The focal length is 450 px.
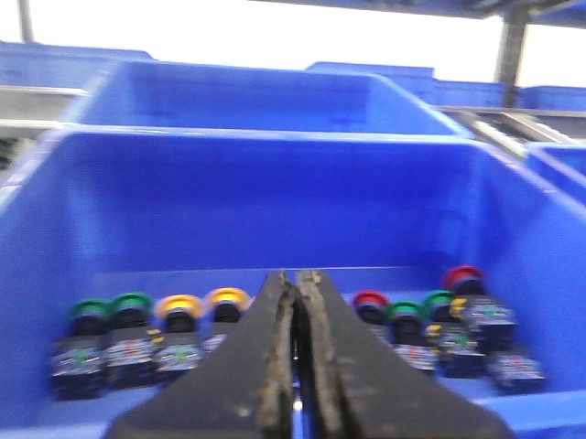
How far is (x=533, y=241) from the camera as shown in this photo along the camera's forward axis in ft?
1.29

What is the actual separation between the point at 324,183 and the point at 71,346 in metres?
0.27

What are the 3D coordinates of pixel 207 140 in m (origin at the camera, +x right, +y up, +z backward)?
(-0.082, 0.056, -0.427)

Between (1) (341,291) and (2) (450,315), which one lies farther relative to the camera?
(1) (341,291)

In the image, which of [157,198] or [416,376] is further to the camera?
[157,198]

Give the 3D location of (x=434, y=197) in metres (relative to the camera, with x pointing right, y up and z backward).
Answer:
(0.156, 0.002, -0.498)

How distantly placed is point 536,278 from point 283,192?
244 mm

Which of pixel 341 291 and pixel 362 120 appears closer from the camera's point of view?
pixel 341 291

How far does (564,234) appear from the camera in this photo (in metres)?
0.36

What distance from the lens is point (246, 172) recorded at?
447mm

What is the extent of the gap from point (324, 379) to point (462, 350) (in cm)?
36.0

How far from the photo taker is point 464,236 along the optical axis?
19.78 inches

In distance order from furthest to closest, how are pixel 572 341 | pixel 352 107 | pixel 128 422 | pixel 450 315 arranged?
pixel 352 107 > pixel 450 315 > pixel 572 341 > pixel 128 422

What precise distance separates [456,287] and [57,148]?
380mm

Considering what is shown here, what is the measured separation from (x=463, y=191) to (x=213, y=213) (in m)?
0.27

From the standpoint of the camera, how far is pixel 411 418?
56mm

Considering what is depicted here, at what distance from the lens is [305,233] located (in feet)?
1.62

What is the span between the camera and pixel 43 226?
35.1 cm

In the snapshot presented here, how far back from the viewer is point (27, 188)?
0.32 meters

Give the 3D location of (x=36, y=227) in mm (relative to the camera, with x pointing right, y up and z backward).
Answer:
(-191, -21, -337)

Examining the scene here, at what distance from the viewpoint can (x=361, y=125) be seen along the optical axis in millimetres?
776

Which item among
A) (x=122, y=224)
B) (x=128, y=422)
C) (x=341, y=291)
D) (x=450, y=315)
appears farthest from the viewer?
(x=341, y=291)

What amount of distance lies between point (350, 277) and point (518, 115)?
3.059ft
